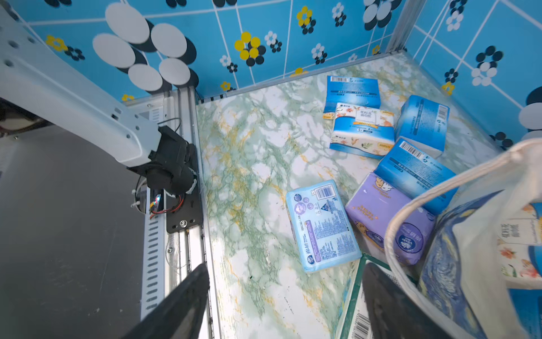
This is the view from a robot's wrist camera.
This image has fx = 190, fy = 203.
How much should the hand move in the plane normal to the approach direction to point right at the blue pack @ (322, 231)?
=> Move 2.8 inches to the right and 6.3 inches down.
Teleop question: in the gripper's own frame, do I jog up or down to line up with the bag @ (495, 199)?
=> To aim directly at the bag @ (495, 199), the end effector must shift, in its own frame, down.
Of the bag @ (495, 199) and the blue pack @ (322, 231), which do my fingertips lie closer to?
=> The bag is nearer.
